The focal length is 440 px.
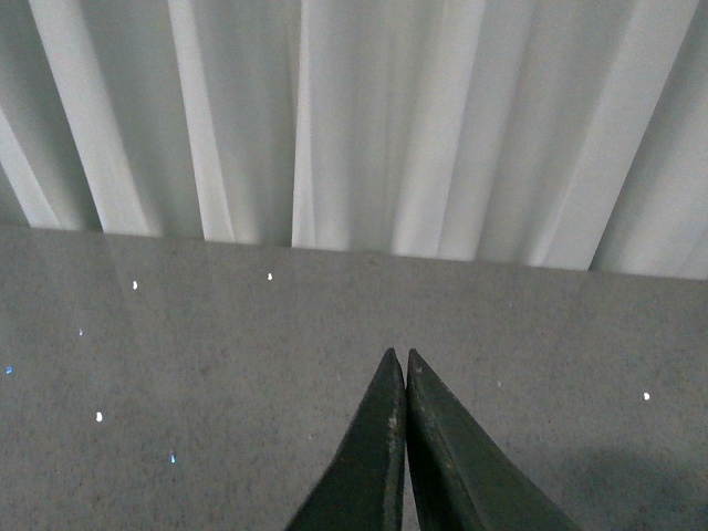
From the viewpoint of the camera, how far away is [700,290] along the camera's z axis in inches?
23.21

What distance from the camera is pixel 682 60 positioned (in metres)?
0.485

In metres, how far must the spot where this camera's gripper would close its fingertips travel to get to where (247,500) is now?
0.292

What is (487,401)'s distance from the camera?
0.422 metres

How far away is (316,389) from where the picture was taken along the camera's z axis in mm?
426

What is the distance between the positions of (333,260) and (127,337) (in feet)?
0.901

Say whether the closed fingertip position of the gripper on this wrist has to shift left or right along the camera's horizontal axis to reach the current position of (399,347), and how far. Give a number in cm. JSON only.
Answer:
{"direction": "right", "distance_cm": 4.1}

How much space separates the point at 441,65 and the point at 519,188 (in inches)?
7.97

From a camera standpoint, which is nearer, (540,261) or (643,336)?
(643,336)

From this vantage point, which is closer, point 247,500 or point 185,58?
point 247,500

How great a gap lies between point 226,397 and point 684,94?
0.594m

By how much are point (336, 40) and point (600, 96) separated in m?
0.302

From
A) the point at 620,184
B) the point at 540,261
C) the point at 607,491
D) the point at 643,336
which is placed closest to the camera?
the point at 607,491

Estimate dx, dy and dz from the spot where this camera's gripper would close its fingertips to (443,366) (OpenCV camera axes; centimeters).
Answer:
(8.4, 7.7, 35.5)

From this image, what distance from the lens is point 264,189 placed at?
0.625 metres

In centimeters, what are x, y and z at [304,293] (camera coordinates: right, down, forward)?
(-6.1, 2.7, 55.6)

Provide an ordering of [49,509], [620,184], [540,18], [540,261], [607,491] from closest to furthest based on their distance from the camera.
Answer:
[49,509] < [607,491] < [540,18] < [620,184] < [540,261]

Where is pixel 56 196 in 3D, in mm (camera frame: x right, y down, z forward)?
(-429, -110, 633)

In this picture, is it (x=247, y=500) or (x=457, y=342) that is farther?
(x=457, y=342)

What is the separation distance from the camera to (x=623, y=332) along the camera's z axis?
514 millimetres

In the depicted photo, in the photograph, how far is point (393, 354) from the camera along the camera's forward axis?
3.77 inches

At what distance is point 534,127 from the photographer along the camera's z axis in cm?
54.6

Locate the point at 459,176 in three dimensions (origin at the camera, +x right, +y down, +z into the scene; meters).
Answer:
(0.137, -0.123, 0.567)

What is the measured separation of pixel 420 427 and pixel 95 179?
0.666 m

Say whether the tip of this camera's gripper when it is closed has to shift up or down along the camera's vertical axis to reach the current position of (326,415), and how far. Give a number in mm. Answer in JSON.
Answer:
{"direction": "down", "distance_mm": 109}

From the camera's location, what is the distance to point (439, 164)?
550mm

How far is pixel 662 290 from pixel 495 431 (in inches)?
14.41
